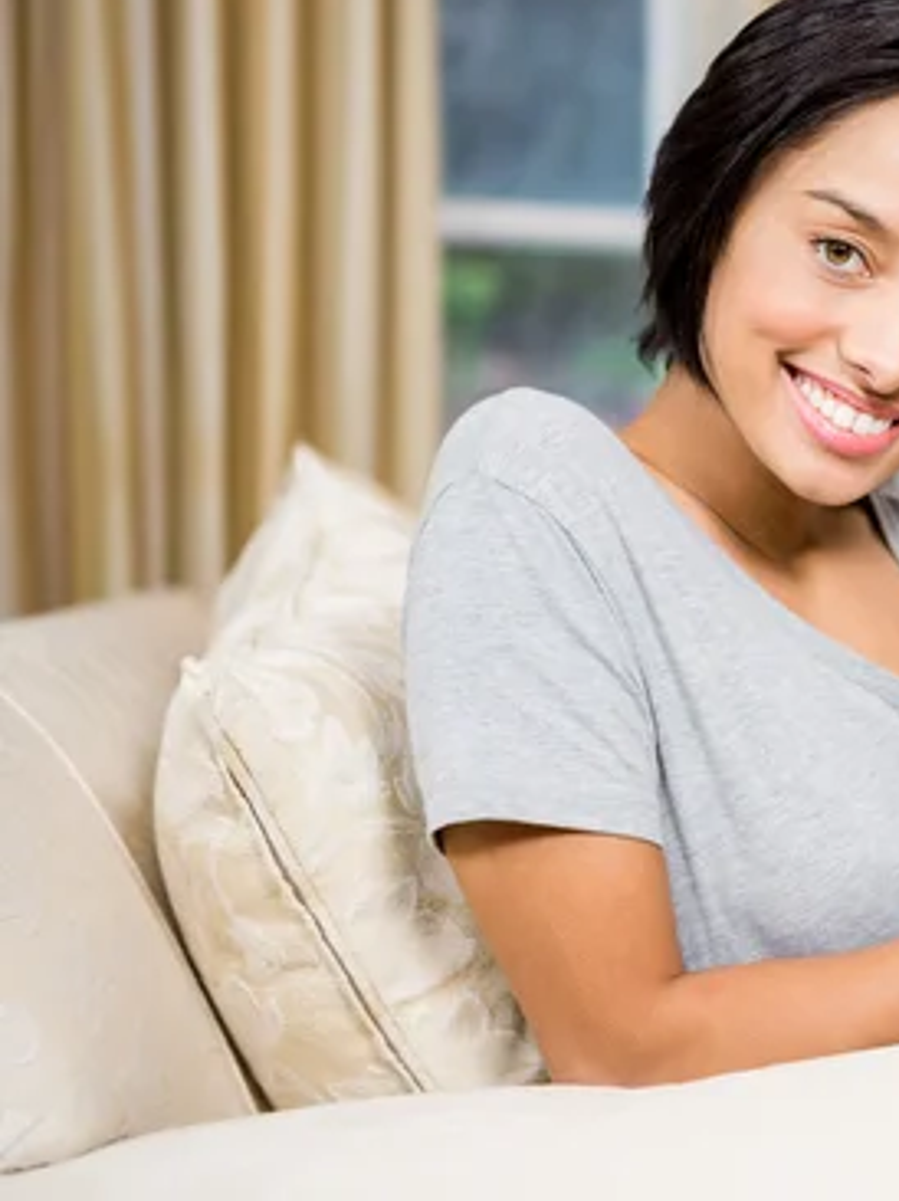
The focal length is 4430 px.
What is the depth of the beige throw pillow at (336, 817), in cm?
172.9
